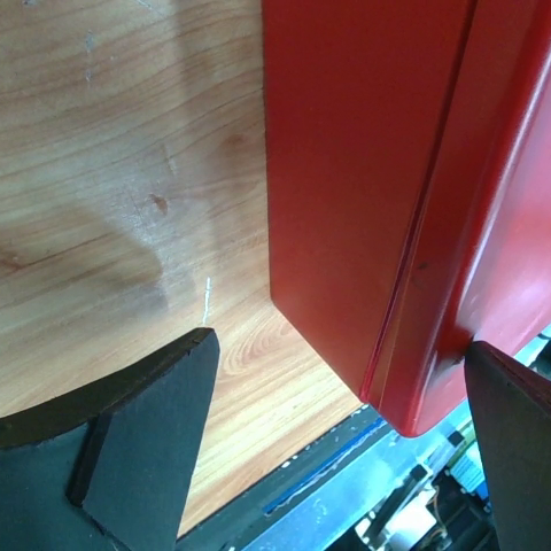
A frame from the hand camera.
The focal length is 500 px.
The z-distance from the camera to the red box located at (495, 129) is 0.08 m.
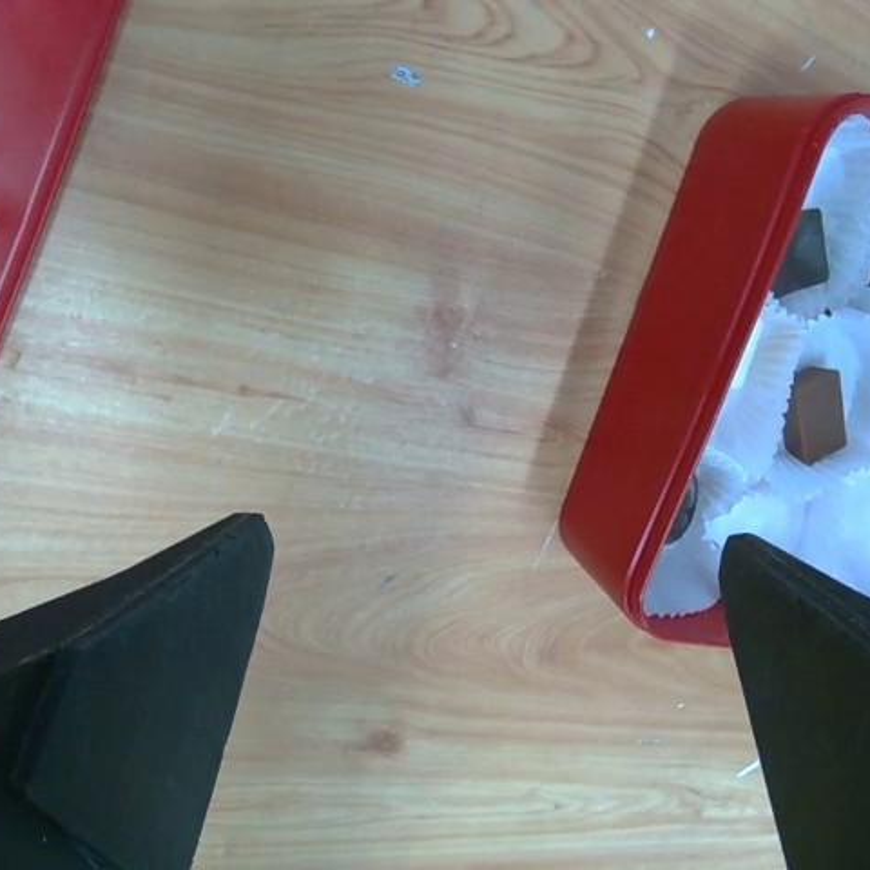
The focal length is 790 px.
The z-distance from the camera to the red box located at (762, 140) is 0.24 m.
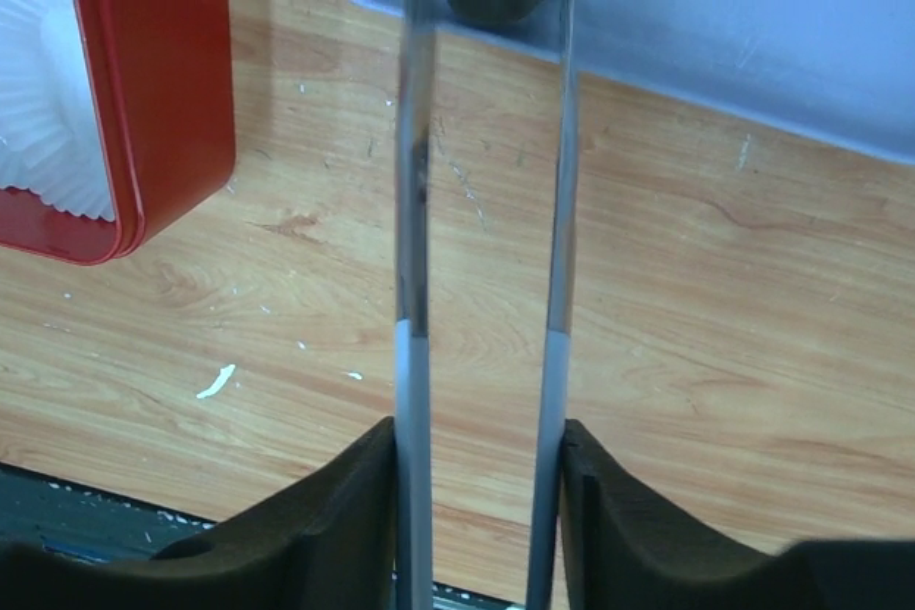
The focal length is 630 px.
The z-distance from the camera to the red box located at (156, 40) is 0.17 m.
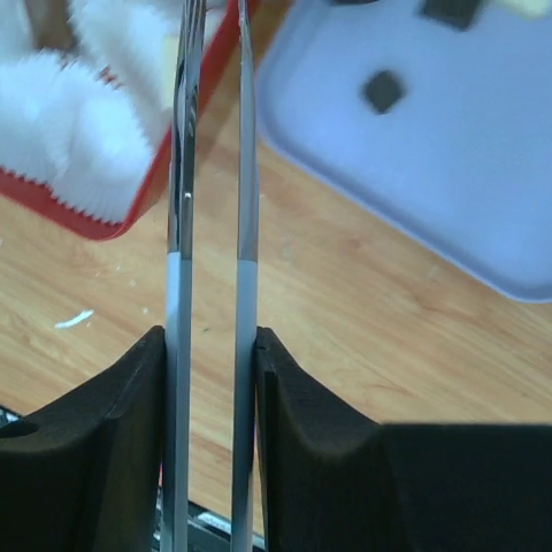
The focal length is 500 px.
The z-distance from the camera to the tray located at (546, 140) is 0.26 m.
